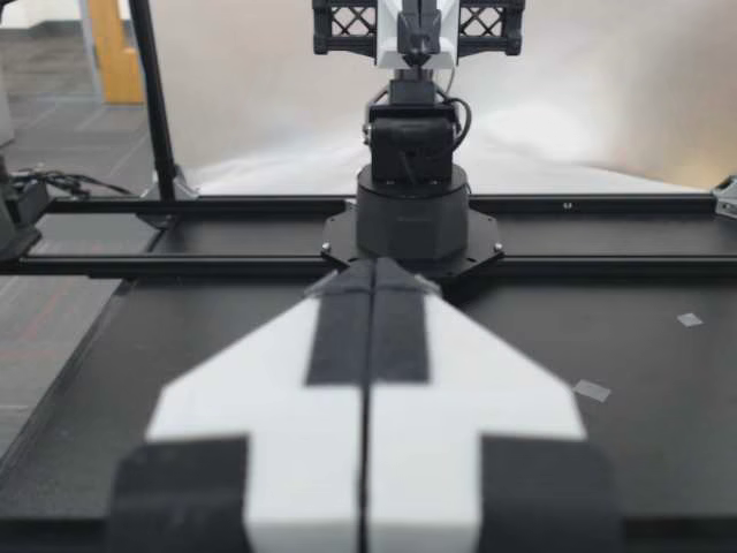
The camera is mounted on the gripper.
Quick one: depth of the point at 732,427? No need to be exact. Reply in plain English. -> I'd estimate 23 inches.
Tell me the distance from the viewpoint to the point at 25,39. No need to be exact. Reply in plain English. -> 238 inches.
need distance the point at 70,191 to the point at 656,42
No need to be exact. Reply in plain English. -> Roughly 32 inches.
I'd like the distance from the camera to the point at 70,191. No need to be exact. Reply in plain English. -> 41 inches.
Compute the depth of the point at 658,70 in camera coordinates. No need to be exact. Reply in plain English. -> Roughly 38 inches from the viewpoint.
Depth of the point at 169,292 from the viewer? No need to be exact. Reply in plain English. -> I'd say 32 inches.
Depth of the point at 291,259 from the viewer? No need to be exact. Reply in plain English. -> Roughly 32 inches.
